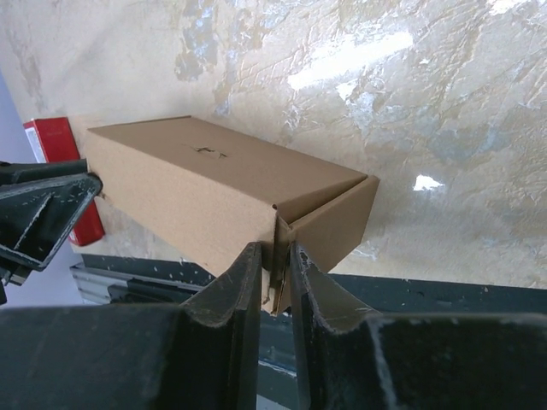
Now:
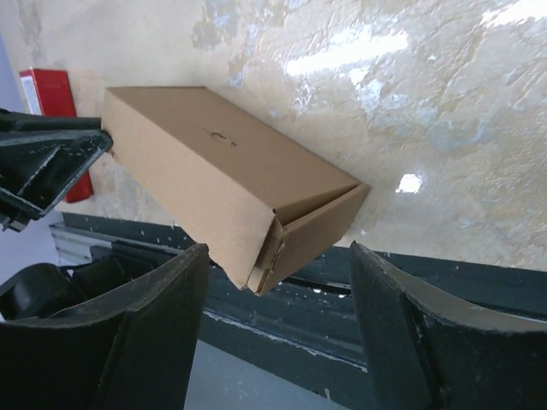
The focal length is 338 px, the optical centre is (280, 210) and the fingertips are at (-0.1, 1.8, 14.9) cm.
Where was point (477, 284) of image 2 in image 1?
[512, 309]
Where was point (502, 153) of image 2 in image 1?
[521, 159]
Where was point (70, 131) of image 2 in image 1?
[58, 177]
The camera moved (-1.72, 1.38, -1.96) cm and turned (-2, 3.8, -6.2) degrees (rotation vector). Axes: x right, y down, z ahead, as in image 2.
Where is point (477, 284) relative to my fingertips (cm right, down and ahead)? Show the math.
Same point in image 1: (512, 309)
Lens distortion: small
With the camera's turn undone = (512, 309) rotated by (2, -3.8, 6.2) degrees = (468, 315)
Disparity in y = 315 - 284 = 31 px
Pixels from centre = 315 - 210 = 105 px
Depth = (focal length * move down - pixels from centre * move ahead) / disparity = (338 * 1.38 - 105 * (-1.96)) / 31 = (466.44 - (-205.8)) / 31 = 672.24 / 31 = 21.7 cm
Right of the camera: about 12.8 cm
Down from the camera: about 4.9 cm
Offset = (right, down, depth) - fingertips = (12.8, 4.9, 21.7) - (-0.1, 1.8, 14.9) = (12.9, 3.1, 6.8) cm
Would the fingertips close on that exact spot? no
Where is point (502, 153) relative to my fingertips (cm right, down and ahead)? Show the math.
Same point in image 1: (521, 159)
Lens distortion: small
With the camera's turn undone = (521, 159) rotated by (2, -3.8, 6.2) degrees = (494, 174)
Disparity in y = 174 - 153 = 21 px
Pixels from centre = 174 - 210 = -36 px
Depth = (focal length * move down - pixels from centre * move ahead) / disparity = (338 * 1.38 - (-36) * (-1.96)) / 21 = (466.44 - 70.56) / 21 = 395.88 / 21 = 18.9 cm
Right of the camera: about 12.7 cm
Down from the camera: about -3.2 cm
Offset = (right, down, depth) - fingertips = (12.7, -3.2, 18.9) - (-0.1, 1.8, 14.9) = (12.8, -5.0, 4.0) cm
Would the fingertips close on that exact spot? no
